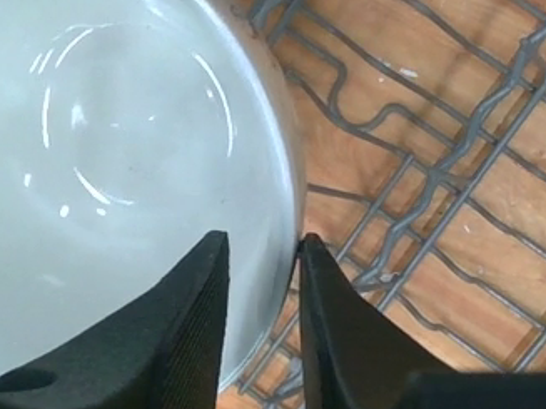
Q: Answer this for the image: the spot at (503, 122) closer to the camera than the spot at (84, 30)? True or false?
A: false
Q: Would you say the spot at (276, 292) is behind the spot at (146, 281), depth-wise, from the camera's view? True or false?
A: false
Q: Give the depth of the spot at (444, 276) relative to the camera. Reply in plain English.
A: Estimated at 0.349 m.
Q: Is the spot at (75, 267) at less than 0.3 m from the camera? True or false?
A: true
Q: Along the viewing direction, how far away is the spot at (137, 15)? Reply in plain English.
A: Roughly 0.179 m from the viewpoint.
